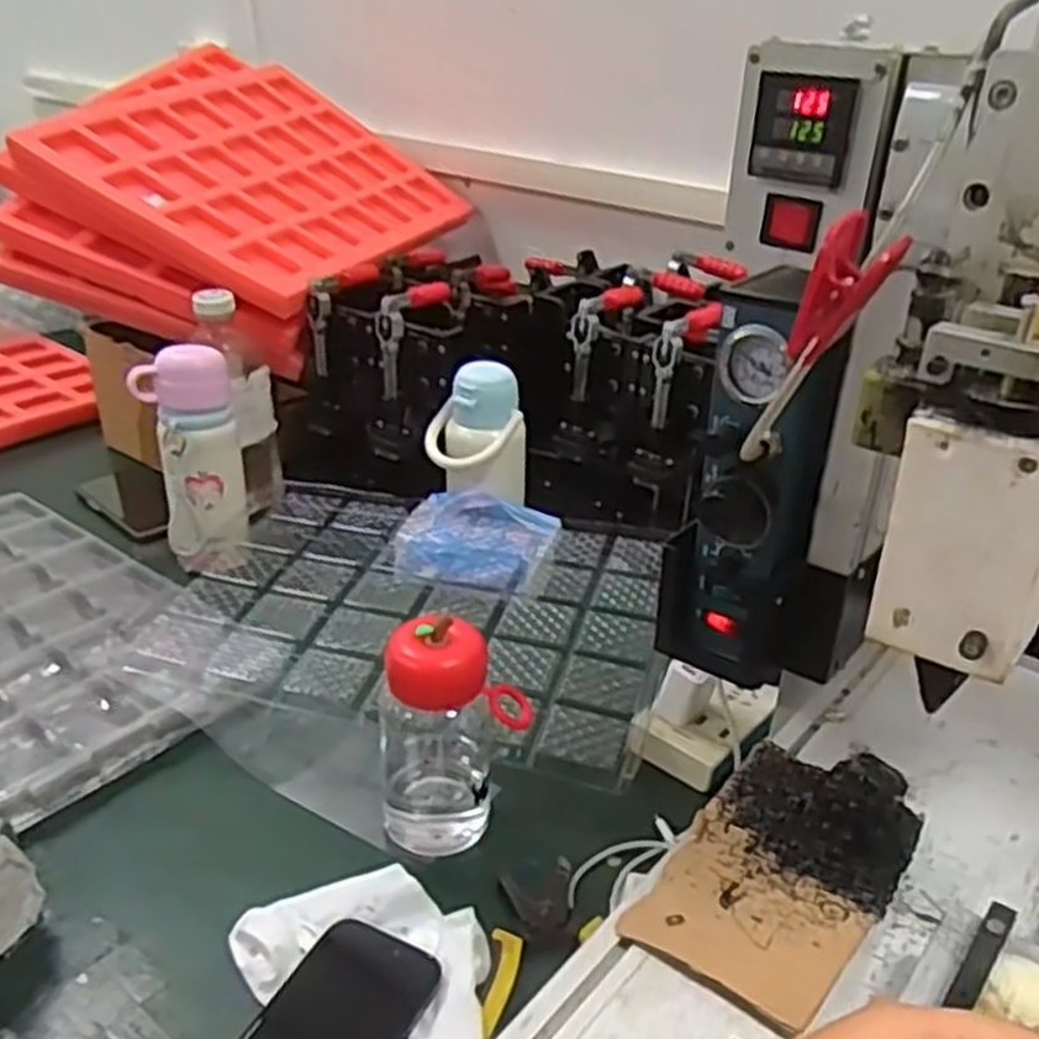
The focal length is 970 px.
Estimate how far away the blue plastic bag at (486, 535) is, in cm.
94.4
